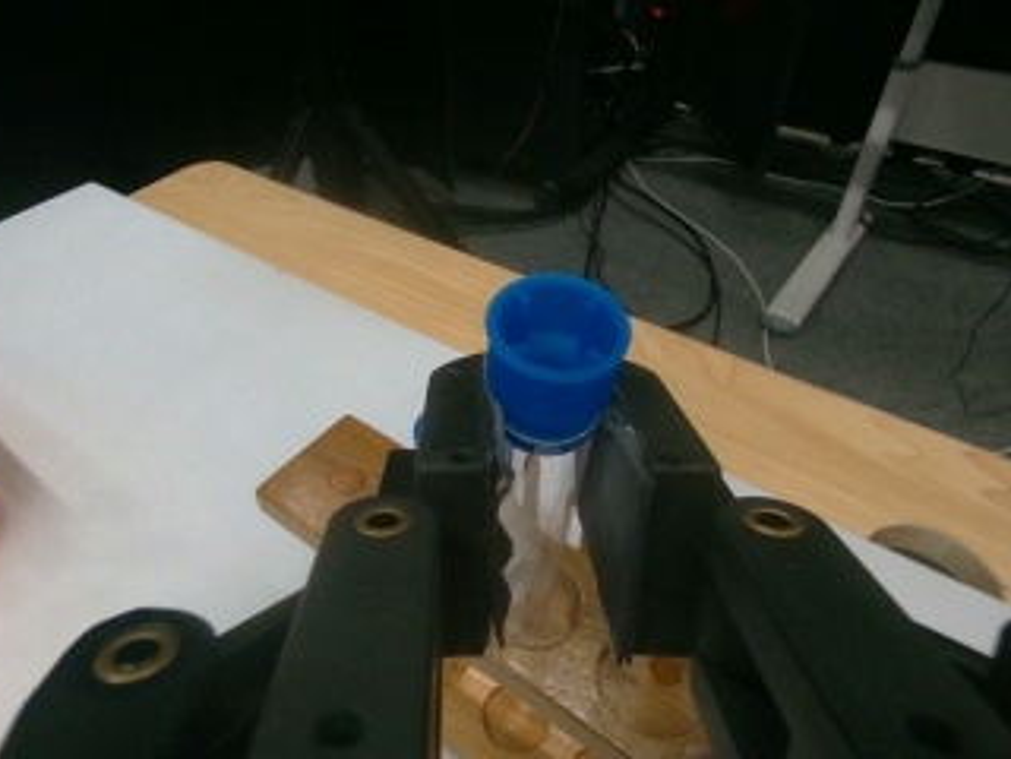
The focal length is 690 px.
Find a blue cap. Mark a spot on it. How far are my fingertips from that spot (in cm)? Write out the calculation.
Where the fingertips would meet: pixel (523, 418), depth ~ 11.2 cm
Blue cap: pixel (557, 324), depth ~ 7.3 cm
Forward = object depth - fingertip depth = 7.3 - 11.2 = -3.9 cm
Right of the fingertips ~ 0.0 cm
Down from the fingertips ~ -1.2 cm
Distance = sqrt(forward**2 + right**2 + down**2) = sqrt((-3.9)**2 + 0.0**2 + (-1.2)**2) = 4.1 cm
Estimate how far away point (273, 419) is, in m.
0.32
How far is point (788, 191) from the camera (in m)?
1.72
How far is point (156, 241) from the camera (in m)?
0.43
